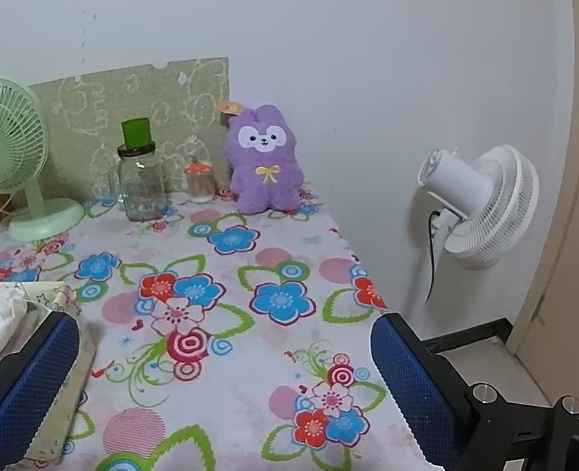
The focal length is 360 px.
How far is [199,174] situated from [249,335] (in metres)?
0.378

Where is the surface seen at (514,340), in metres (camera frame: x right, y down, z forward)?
(0.921, 0.421, 1.203)

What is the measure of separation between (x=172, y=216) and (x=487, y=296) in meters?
1.125

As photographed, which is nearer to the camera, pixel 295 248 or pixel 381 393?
pixel 381 393

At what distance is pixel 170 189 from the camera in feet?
2.496

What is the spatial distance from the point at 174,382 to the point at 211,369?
0.040m

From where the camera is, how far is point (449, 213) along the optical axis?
747 millimetres

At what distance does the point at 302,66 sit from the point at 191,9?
0.844 feet

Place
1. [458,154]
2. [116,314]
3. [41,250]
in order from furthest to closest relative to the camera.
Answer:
1. [458,154]
2. [41,250]
3. [116,314]

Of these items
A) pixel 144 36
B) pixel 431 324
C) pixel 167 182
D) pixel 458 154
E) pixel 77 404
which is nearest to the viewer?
pixel 77 404

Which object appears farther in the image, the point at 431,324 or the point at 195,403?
the point at 431,324

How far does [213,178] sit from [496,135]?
0.776m

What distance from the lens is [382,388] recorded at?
0.324 metres

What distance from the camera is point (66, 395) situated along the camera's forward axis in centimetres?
25.7

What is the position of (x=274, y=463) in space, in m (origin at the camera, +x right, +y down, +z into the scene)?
(-0.004, 0.187, 0.255)

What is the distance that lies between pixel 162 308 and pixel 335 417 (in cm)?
24.8

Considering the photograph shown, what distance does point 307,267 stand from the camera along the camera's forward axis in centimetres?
51.0

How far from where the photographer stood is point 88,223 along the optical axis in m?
0.624

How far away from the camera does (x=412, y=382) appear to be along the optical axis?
0.088m

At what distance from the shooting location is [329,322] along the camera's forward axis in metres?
0.409

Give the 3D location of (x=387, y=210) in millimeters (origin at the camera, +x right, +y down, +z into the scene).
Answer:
(250, -61, 897)

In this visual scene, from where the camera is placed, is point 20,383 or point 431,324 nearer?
point 20,383

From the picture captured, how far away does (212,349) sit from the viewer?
36.7 cm
